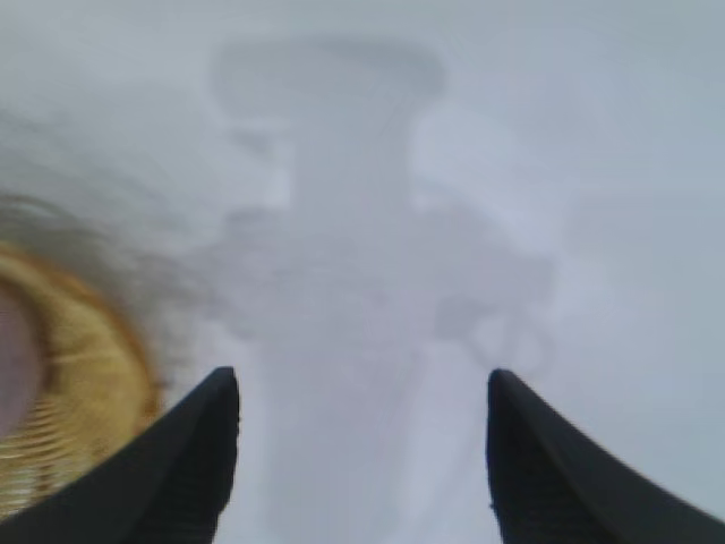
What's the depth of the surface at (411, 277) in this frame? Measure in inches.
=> 9 inches
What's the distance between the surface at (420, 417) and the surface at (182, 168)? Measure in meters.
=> 0.13 meters
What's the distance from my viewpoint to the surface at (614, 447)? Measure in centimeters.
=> 25 centimeters
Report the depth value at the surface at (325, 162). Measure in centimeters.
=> 21 centimeters
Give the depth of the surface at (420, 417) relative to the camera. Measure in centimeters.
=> 24 centimeters
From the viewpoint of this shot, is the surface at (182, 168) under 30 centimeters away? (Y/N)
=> Y
